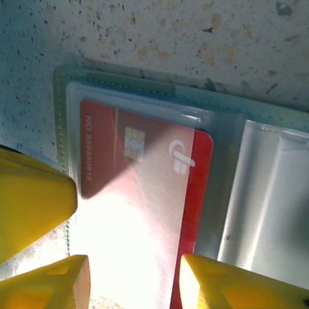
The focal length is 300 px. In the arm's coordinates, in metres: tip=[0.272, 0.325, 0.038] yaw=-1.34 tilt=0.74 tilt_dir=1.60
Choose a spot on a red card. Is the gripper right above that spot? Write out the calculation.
Red card: pixel (145, 170)
Where the gripper would land: (165, 246)
Error right in the image ≈ -0.008 m
Error up in the image ≈ 0.027 m
Image right, in the arm's axes = (cos(yaw), sin(yaw)) = (cos(-1.34), sin(-1.34)) = (0.229, -0.973)
Image up, in the arm's axes = (-sin(yaw), cos(yaw)) = (0.973, 0.229)
Move = error right × image right + error up × image up = -0.008 × (0.229, -0.973) + 0.027 × (0.973, 0.229) = (0.024, 0.014) m
Target = tip + move = (0.272, 0.325) + (0.024, 0.014) = (0.296, 0.339) m
Distance to move = √(0.024² + 0.014²) = 0.028 m
Lined up (within 0.02 m)? 0.028 ≥ 0.02, so no
